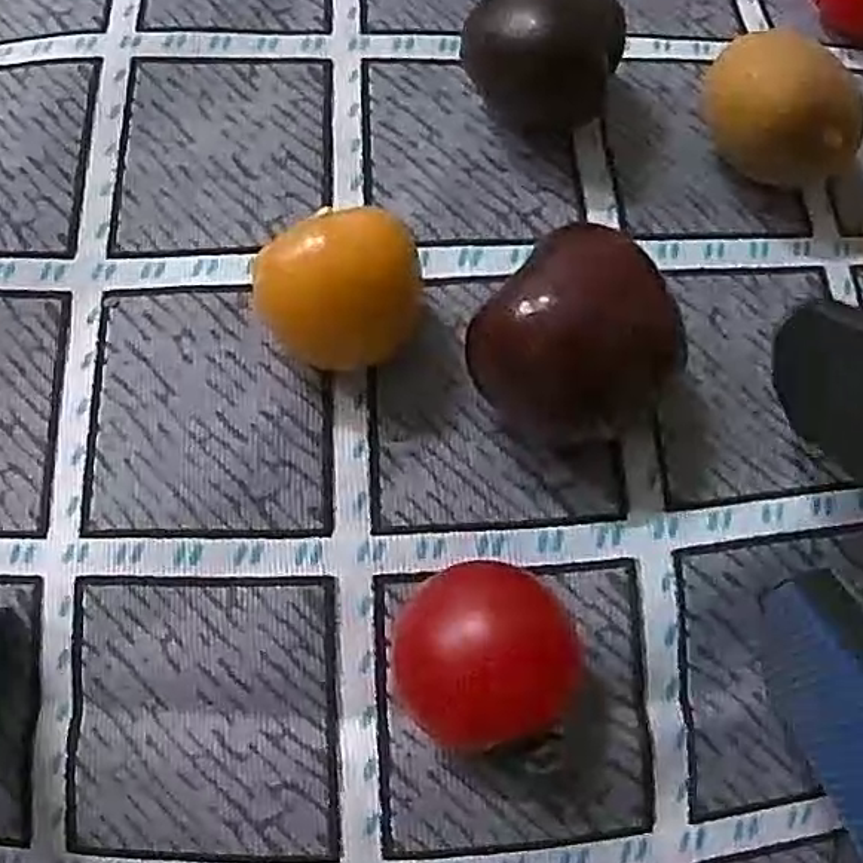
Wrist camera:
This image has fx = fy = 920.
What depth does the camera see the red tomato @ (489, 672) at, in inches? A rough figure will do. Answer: 4 in.
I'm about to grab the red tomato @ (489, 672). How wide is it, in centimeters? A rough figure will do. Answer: 2 cm.
